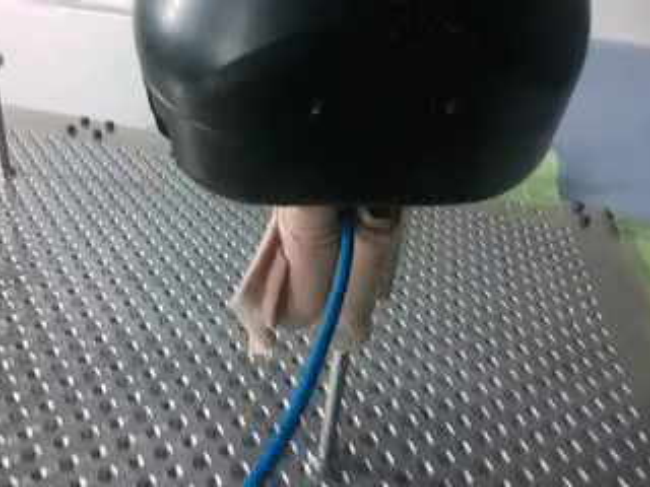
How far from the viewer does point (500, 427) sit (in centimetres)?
35.4

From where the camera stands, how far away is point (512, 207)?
0.616m

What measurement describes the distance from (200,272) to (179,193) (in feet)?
0.430

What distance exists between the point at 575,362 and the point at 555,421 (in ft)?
0.211

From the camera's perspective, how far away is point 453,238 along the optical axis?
0.544 m

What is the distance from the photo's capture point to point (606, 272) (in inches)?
20.60

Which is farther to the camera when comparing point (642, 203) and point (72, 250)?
point (642, 203)

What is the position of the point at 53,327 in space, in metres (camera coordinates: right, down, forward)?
(-0.169, 0.053, 0.377)

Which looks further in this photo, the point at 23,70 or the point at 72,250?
the point at 23,70

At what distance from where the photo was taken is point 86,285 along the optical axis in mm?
419

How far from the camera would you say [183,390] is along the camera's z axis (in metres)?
0.344

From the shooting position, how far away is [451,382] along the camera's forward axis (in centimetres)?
38.2

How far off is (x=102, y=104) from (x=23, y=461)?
35.31 inches

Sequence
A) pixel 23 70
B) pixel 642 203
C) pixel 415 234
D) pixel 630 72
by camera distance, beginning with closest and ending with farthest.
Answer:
pixel 415 234, pixel 642 203, pixel 630 72, pixel 23 70

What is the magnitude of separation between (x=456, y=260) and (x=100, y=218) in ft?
0.963

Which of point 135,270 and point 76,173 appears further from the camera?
point 76,173

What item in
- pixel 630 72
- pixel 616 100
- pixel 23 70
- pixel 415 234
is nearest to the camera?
pixel 415 234

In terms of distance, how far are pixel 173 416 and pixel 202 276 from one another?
0.136 metres

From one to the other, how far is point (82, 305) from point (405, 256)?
9.86 inches

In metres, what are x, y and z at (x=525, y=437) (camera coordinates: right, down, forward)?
(0.111, 0.108, 0.349)

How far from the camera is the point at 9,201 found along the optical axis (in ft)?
1.654

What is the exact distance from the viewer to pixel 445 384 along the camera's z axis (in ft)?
1.250

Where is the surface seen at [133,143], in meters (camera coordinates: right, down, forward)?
(-0.200, -0.105, 0.639)
